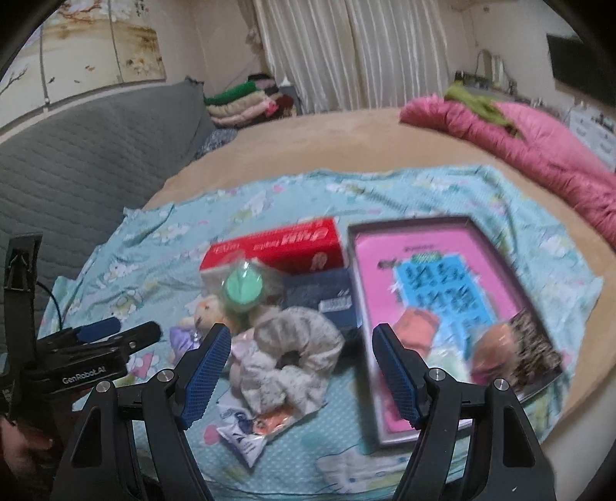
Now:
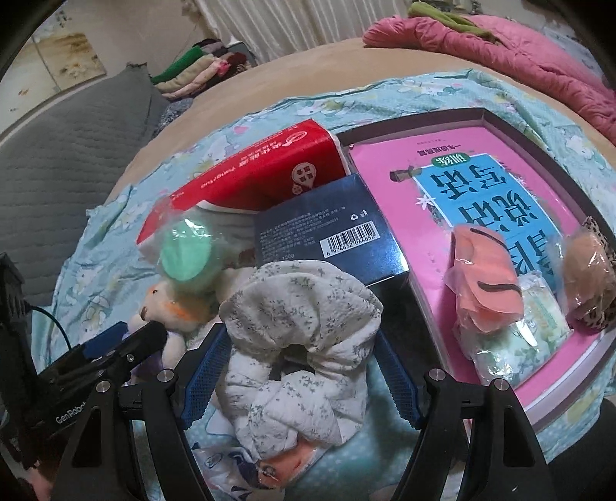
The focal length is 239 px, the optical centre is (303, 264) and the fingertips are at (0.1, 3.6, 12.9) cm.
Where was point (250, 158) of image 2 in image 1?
[289, 239]
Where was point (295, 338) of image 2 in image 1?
[295, 347]
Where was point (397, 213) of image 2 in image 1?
[374, 291]
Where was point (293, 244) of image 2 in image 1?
[305, 299]
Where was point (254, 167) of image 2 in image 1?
[291, 248]
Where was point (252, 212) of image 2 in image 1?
[284, 273]
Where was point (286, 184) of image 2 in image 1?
[307, 263]
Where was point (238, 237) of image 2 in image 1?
[273, 286]
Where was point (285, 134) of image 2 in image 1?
[314, 227]
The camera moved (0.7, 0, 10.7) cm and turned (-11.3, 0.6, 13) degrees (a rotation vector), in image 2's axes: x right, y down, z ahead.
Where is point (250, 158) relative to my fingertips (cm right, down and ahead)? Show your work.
Match in image 1: (289, 239)
Lens distortion: too large to triangulate
Depth by eye ≈ 15.8 cm
Right of the camera ≈ -3.9 cm
Down from the camera ≈ -7.7 cm
From the fingertips = (right, down, depth) - fingertips = (-3.9, -7.7, 15.8) - (0.1, 3.6, 12.9) = (-4.0, -11.3, 2.9) cm
Between the fingers? no
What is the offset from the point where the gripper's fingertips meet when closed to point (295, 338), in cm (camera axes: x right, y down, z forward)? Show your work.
Match in image 1: (295, 347)
Lens distortion: too large to triangulate
Depth by eye ≈ 9.7 cm
Right of the camera = (x - centre x) · depth / focal length = (295 - 303) · 9.7 / 239 = -0.3 cm
Down from the camera = (y - centre y) · depth / focal length = (338 - 264) · 9.7 / 239 = 3.0 cm
From the fingertips = (right, down, depth) - fingertips = (-0.3, 3.0, 9.7) - (0.1, 3.6, 12.9) = (-0.4, -0.6, -3.2) cm
Between the fingers? maybe
